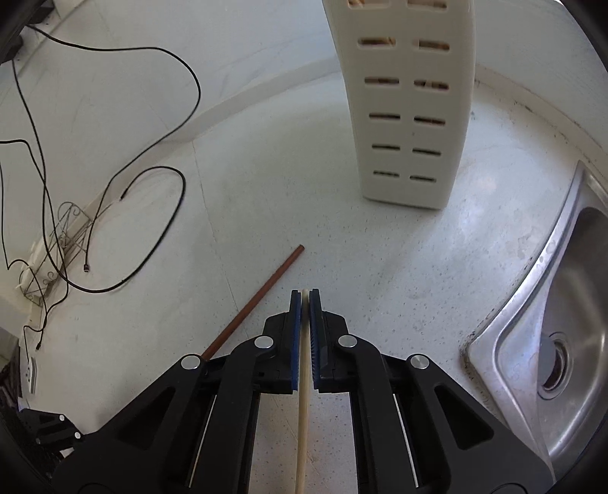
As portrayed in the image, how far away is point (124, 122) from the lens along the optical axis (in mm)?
291

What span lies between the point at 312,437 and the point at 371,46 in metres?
0.225

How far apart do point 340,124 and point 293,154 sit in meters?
0.078

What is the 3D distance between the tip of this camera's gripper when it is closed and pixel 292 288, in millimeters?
40

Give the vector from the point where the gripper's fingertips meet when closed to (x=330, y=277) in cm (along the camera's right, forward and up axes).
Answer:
(1.9, 3.6, 1.0)

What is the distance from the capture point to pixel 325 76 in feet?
1.311

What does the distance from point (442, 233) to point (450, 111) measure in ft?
0.308

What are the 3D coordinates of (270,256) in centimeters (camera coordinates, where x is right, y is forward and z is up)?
(-2.6, 18.8, -1.3)

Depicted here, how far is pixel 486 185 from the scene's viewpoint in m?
0.169

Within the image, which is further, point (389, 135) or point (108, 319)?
point (108, 319)

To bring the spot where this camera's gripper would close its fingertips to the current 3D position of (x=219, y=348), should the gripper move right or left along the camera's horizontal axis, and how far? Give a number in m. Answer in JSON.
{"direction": "left", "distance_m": 0.063}

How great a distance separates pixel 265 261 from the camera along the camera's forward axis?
18.7 cm

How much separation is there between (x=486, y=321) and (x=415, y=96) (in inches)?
5.85

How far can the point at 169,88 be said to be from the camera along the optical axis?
298 mm

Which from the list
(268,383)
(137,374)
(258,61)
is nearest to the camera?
(268,383)

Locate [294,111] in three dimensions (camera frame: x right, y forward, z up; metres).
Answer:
(-0.013, 0.327, 0.203)

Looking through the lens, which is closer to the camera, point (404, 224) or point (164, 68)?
point (404, 224)

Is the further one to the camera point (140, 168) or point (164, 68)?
point (140, 168)

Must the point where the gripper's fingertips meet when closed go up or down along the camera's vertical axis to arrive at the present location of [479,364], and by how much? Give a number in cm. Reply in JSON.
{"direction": "down", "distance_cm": 4.0}

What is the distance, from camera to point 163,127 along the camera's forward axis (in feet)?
1.128

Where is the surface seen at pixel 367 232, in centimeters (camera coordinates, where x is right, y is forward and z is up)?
(5.0, 17.7, 0.6)

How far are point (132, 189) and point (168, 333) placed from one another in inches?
13.11

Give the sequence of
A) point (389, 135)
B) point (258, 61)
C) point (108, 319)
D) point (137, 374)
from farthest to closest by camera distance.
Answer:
1. point (258, 61)
2. point (108, 319)
3. point (137, 374)
4. point (389, 135)

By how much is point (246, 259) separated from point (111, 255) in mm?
254

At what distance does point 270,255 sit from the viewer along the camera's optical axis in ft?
0.619

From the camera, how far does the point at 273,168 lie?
25.3 centimetres

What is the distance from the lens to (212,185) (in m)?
0.269
